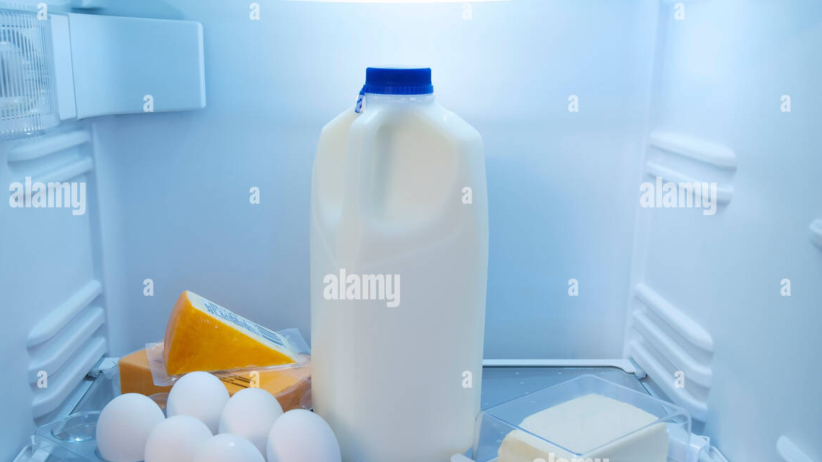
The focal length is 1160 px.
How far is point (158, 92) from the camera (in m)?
0.857
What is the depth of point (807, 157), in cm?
66.2
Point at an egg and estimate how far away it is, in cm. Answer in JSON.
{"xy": [304, 453], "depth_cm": 67.9}
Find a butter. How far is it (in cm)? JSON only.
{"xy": [585, 451], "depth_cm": 67.7}
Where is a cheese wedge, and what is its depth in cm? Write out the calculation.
Position in the image: (233, 380)
Edges: (119, 373), (309, 386)
Size in the image = √((309 − 119)² + (386 − 373)²) = 190 px
True size ≈ 13.0 cm
Distance from the camera = focal length × true size ÷ size in the image = 1160 × 13.0 ÷ 190 = 79.4 cm
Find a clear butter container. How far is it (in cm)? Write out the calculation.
Position in the image: (582, 448)
Edges: (451, 460), (705, 441)
Size in the image = √((705 − 451)² + (460 − 441)²) = 255 px
True size ≈ 15.5 cm
Distance from the camera = focal length × true size ÷ size in the image = 1160 × 15.5 ÷ 255 = 70.5 cm
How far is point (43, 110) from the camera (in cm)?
70.1
